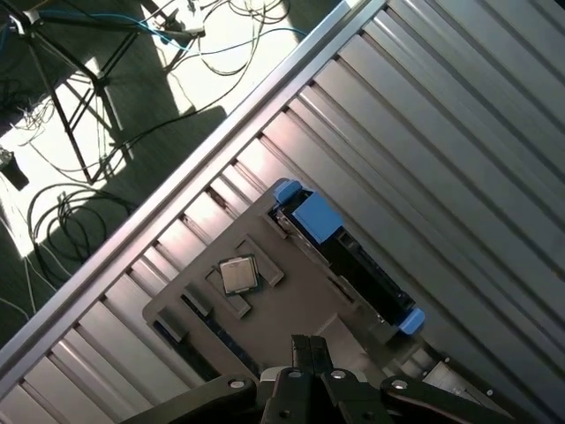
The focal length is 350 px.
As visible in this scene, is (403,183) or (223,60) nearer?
(403,183)

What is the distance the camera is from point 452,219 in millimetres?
377

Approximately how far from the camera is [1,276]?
1.206 m

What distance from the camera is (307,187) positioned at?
37.3 cm

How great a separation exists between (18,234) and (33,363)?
107.3 cm

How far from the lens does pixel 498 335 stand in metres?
0.374

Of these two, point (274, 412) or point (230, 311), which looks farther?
point (230, 311)

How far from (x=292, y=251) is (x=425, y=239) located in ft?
0.477

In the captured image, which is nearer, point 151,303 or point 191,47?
point 151,303

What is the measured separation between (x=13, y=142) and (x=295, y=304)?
1310 millimetres

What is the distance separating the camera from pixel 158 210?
14.68 inches

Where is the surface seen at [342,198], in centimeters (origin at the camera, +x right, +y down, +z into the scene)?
(6.5, -2.0, 37.5)

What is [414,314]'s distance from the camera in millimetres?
207

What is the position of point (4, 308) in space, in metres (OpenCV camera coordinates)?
(-0.975, 0.323, 1.212)

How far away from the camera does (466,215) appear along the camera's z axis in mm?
377

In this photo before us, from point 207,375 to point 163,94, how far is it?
110.9 centimetres

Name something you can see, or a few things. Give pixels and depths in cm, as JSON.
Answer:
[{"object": "grey holder plate", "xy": [266, 323], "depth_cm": 36.0}, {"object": "disk", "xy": [354, 261], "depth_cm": 21.7}, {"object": "small silver chip", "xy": [236, 275], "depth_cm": 34.9}]

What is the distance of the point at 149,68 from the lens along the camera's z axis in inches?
47.99
